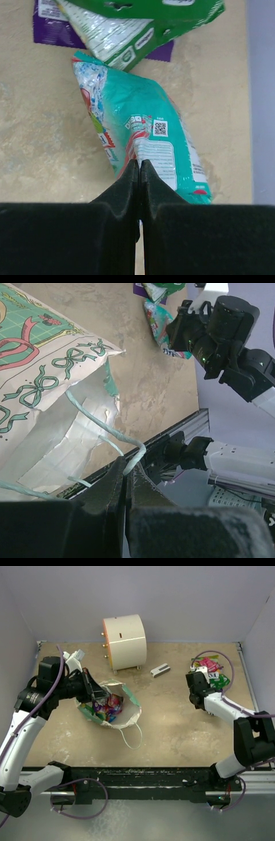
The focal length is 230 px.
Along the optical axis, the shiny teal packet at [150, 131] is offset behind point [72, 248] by 119 millimeters.
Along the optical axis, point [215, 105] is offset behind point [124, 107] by 142 millimeters.
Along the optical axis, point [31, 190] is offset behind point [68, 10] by 29 millimeters.
